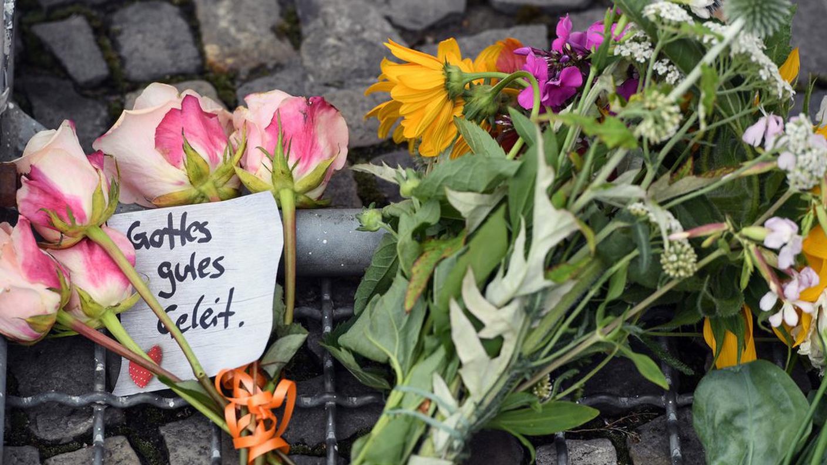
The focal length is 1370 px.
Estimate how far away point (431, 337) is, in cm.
56.2
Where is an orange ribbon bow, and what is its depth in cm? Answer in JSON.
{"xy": [255, 410], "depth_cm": 58.5}
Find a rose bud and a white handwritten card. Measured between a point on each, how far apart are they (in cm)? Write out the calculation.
Rose bud: pixel (172, 149), depth ≈ 62.6 cm
White handwritten card: pixel (204, 281), depth ≈ 62.9 cm
Gap across the image ≈ 6.2 cm
Depth gap = 62.9 − 62.6 = 0.3 cm
Distance = √(gap across the image² + depth gap²) = √(6.2² + 0.3²) = 6.2 cm
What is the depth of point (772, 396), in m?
0.597
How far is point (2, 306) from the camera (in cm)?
57.7
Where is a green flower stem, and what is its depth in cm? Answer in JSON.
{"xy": [155, 307], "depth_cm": 59.9}
